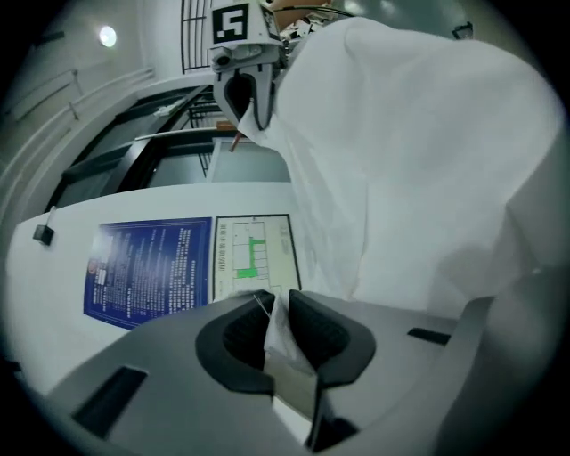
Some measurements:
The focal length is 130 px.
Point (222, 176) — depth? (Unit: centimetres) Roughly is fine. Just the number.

92

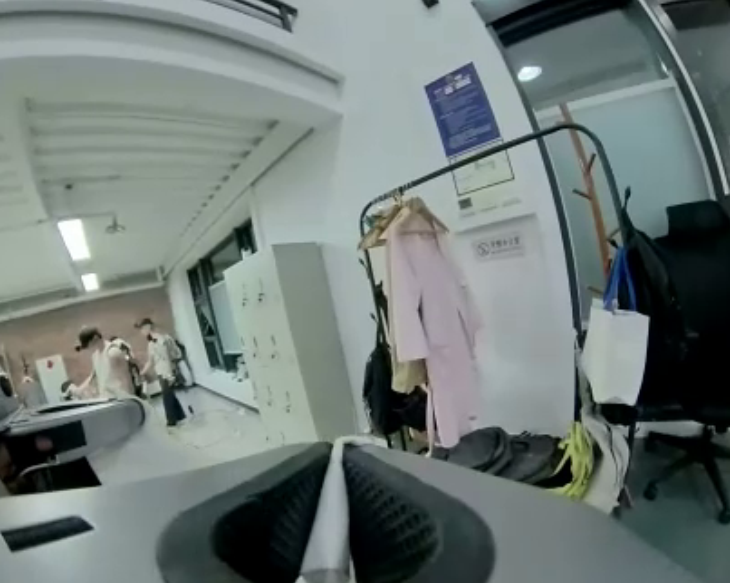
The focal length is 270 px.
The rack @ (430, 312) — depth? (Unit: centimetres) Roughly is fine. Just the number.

107

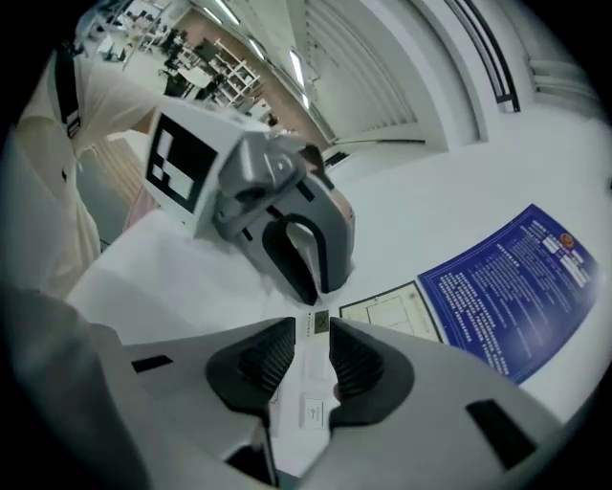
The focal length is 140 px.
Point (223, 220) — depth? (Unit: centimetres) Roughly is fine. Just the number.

12

